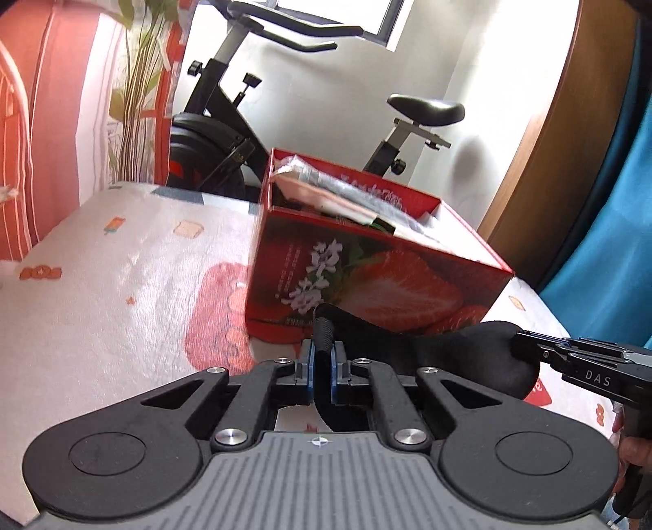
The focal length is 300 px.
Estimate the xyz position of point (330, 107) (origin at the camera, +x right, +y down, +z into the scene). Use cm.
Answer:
(3.4, -64.1, 104.1)

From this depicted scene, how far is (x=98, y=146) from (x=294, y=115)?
0.82m

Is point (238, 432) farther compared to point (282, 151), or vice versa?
point (282, 151)

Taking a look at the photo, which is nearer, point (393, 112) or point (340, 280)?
point (340, 280)

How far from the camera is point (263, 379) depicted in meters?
0.09

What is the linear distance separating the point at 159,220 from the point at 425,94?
1111 mm

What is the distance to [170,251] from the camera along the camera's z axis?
0.37 meters

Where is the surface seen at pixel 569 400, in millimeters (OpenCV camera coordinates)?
(416, 209, 351)

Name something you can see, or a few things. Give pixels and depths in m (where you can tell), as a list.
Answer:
- red strawberry box (367, 281): 0.304 m
- blue curtain (611, 228)
- black sleep mask (448, 347)
- table (102, 306): 0.256 m

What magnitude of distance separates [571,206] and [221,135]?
1.07 metres

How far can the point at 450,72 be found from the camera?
965 mm

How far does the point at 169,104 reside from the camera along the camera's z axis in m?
0.60

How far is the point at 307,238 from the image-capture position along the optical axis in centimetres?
26.8

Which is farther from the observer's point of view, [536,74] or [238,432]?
[536,74]

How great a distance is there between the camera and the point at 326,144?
1.12 metres

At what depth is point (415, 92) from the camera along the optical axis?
1019mm

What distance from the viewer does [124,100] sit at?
40.0 cm

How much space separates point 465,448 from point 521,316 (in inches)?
24.29
